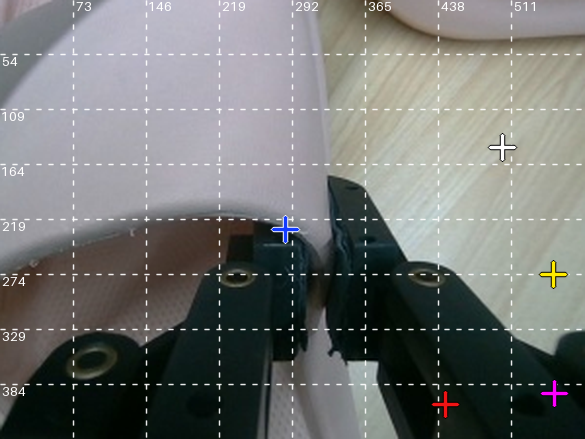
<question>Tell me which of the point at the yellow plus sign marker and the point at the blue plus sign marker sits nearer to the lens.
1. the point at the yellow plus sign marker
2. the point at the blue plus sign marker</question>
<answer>2.</answer>
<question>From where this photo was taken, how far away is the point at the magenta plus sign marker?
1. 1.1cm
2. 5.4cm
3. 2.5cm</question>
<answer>2.</answer>
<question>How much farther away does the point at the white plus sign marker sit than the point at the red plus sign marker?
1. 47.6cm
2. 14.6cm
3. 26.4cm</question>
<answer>2.</answer>
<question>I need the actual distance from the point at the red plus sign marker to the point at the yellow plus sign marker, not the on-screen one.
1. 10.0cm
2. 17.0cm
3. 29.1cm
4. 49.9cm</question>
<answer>2.</answer>
